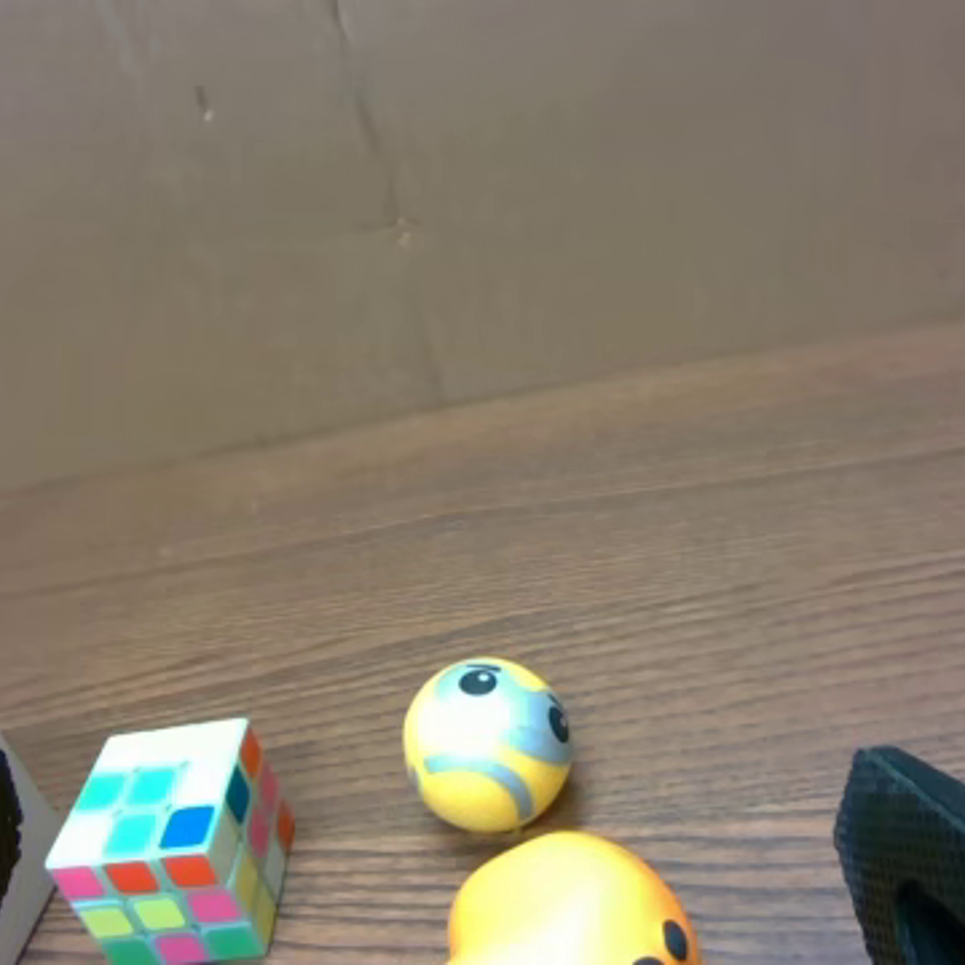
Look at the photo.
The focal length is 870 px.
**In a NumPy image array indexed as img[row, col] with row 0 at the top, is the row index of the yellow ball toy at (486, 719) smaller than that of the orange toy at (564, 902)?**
yes

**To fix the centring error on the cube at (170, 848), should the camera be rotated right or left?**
left

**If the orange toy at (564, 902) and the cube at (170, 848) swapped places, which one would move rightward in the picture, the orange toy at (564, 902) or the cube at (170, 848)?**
the cube

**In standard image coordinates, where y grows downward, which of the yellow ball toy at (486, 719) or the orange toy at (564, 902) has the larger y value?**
the orange toy

